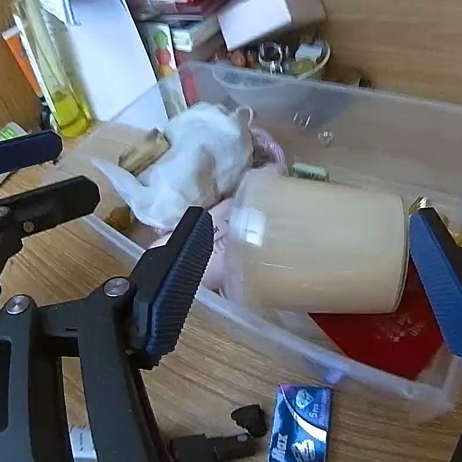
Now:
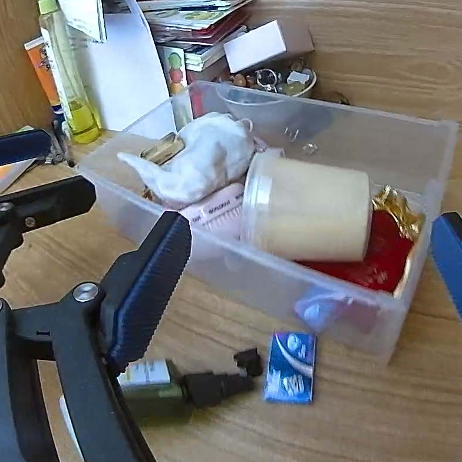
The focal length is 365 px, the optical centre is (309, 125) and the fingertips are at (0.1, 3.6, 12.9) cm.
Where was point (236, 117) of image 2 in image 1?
[232, 105]
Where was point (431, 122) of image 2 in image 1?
out of view
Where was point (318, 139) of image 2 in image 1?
[334, 125]
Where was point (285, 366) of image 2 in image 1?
[293, 427]
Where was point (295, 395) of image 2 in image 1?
out of view
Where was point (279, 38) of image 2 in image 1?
[283, 6]
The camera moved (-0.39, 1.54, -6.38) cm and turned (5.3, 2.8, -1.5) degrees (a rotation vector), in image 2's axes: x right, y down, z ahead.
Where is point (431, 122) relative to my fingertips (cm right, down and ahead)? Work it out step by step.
Match in image 1: out of view, so can't triangulate
Estimated depth ≈ 26.9 cm
Right of the camera ≈ 9.4 cm
Down from the camera ≈ -0.2 cm
From the fingertips = (right, down, depth) − fingertips = (9.4, -0.2, 26.9) − (0.1, 3.6, 12.9) = (9.3, -3.8, 14.0) cm
Between the fingers? no
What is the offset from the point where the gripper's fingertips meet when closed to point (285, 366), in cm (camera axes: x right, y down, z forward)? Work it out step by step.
Match in image 1: (293, 427)
Lens distortion: too large to triangulate
Estimated depth ≈ 18.1 cm
Right of the camera ≈ -1.4 cm
Down from the camera ≈ 14.2 cm
From the fingertips = (right, down, depth) − fingertips = (-1.4, 14.2, 18.1) − (0.1, 3.6, 12.9) = (-1.5, 10.6, 5.2) cm
Between the fingers? no
